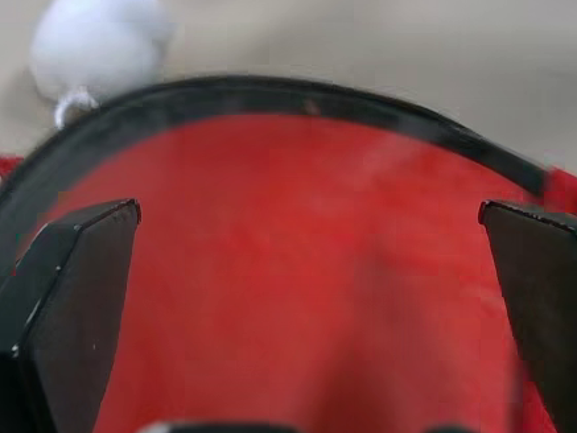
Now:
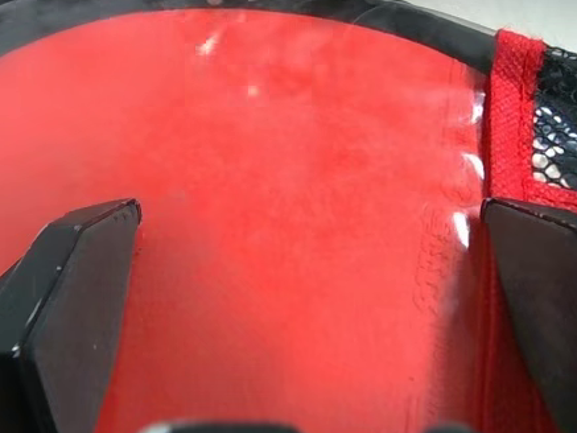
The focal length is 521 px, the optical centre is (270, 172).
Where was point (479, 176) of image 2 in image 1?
hidden
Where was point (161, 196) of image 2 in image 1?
[278, 266]
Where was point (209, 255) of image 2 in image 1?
[312, 315]
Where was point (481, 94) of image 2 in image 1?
hidden
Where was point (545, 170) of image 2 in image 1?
out of view
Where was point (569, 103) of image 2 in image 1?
out of view
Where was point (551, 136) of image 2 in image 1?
out of view
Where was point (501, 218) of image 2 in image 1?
on the gripper
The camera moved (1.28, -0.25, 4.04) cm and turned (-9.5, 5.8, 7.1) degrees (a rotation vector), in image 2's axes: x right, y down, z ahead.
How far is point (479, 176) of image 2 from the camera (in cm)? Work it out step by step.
In image 1: hidden, so can't triangulate
Depth ≈ 11.3 cm
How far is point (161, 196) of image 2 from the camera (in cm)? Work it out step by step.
In image 1: (278, 266)
Lens distortion: small
Without the rotation = (278, 266) rotated by (9.5, -5.8, -7.1) degrees = (232, 180)
Parallax in x = 232 - 161 = 71 px
Pixels from centre = 232 - 270 = -38 px
Depth = (focal length × move right - pixels from centre × move ahead) / parallax = (521 × 1.28 - (-38) × 4.04) / 71 = (666.88 - (-153.52)) / 71 = 820.4 / 71 = 11.6 cm
